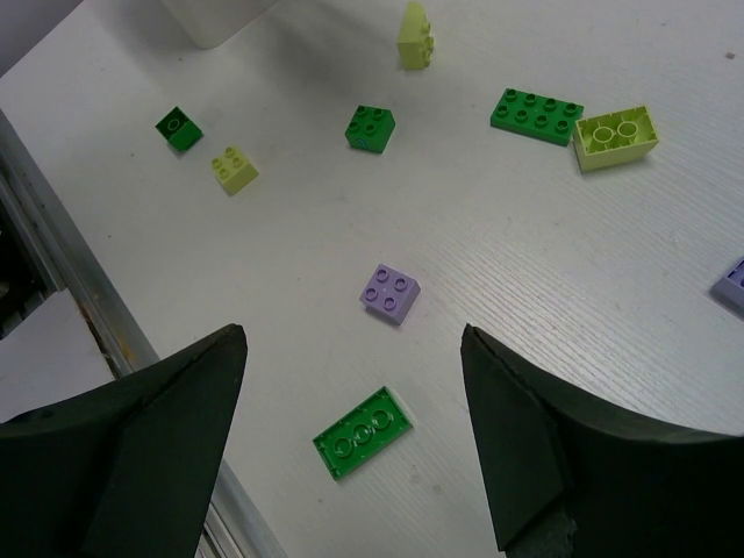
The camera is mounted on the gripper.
> Seen by the camera, which item is not farther left, the dark green lego located at (538, 116) or the long green lego located at (347, 444)?
the dark green lego
> From this camera angle, which side of the long green lego located at (347, 444) should you search to find the dark green lego located at (538, 116): left or right?
right
> If a gradient fades the image to black at its top edge, which of the dark green lego located at (538, 116) or the long green lego located at (347, 444) would be dimmed more?
the dark green lego
> In the camera view, does sliding the yellow-green lego located at (613, 138) away from the lavender brick located at (391, 291) mean moving it left or right?
right
> Listing them left to right as the camera sees them, which should I name first, the lavender brick located at (391, 291) or the yellow-green lego located at (613, 138)?
the lavender brick
